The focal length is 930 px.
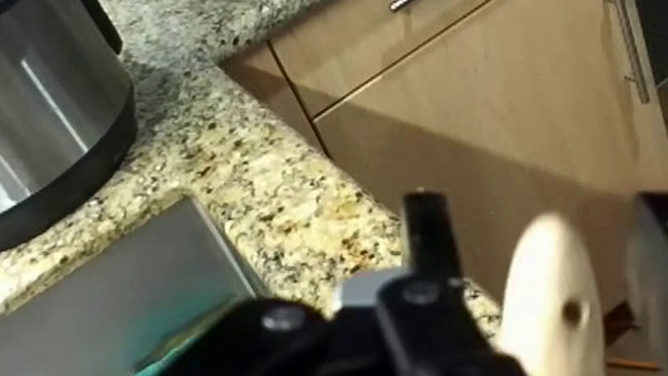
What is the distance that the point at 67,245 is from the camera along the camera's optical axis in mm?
750

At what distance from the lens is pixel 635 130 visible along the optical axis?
129.7 centimetres

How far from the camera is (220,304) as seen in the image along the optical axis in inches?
32.87

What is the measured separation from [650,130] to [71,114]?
867 millimetres

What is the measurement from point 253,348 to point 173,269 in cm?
69.1

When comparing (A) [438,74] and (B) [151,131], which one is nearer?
(B) [151,131]

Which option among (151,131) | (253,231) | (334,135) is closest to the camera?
(253,231)

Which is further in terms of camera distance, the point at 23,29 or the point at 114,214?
the point at 114,214

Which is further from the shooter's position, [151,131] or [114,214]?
[151,131]

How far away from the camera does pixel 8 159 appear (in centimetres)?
72.7

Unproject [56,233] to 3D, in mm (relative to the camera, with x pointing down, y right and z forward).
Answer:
(36, -224, 768)

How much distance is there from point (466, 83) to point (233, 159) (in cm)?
46.6

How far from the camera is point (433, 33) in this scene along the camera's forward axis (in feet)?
3.530

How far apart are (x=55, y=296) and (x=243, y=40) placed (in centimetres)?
33.1

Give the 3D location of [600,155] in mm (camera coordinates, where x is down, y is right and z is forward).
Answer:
(-46, 374, 1291)

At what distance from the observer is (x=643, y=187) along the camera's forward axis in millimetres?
1357

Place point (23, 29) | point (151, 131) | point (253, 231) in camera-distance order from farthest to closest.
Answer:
1. point (151, 131)
2. point (23, 29)
3. point (253, 231)

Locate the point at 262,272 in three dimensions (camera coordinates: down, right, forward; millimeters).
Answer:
(56, -48, 627)

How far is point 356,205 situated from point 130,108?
273 mm

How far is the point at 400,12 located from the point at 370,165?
19.2 cm

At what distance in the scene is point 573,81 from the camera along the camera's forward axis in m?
1.201

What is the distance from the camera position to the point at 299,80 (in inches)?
40.39

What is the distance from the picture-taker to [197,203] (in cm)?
76.6
